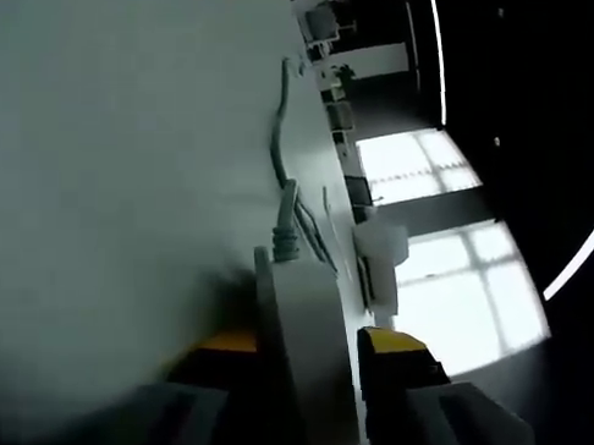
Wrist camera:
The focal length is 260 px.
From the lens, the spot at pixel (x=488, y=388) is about 1.668m away.
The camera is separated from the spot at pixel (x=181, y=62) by 0.100m.
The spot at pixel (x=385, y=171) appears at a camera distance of 3.901m.
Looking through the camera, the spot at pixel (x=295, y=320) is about 0.092m away.
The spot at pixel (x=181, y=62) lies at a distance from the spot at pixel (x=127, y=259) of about 0.096m.
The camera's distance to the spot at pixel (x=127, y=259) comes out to 0.065m.
